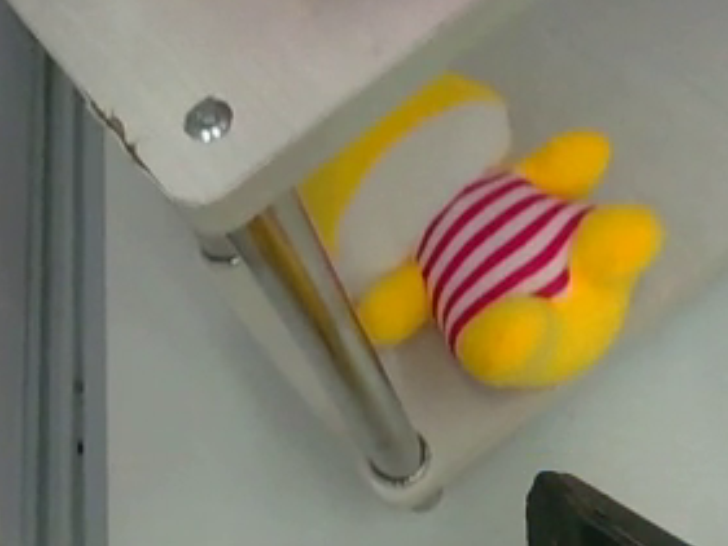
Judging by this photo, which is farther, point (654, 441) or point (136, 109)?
point (654, 441)

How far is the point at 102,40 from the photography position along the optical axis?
0.26m

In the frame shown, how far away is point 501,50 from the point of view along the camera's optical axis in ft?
1.94

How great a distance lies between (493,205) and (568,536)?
343mm

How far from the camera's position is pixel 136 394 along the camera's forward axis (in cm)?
60.7

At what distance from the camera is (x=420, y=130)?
47.8cm

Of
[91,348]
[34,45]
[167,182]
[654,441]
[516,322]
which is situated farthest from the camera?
[34,45]

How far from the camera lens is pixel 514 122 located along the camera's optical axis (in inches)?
22.29

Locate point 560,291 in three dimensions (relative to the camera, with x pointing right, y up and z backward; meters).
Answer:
(0.084, -0.009, -0.449)

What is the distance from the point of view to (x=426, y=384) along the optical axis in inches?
19.48

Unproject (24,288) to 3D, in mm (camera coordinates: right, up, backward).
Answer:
(-239, -10, -696)

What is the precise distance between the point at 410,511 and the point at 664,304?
0.17 meters

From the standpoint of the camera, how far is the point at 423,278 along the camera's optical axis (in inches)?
18.63

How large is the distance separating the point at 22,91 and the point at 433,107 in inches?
15.97

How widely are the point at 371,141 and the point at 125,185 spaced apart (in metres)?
0.26

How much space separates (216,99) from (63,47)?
49 millimetres

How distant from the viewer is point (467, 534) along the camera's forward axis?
1.744 feet

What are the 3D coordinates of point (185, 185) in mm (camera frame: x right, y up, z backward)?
(-42, 20, -237)

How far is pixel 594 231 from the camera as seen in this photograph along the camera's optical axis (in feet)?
1.48

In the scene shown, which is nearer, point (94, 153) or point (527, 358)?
point (527, 358)

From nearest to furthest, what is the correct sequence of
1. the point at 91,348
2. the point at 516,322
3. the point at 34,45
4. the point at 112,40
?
the point at 112,40
the point at 516,322
the point at 91,348
the point at 34,45

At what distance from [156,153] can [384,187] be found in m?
0.24
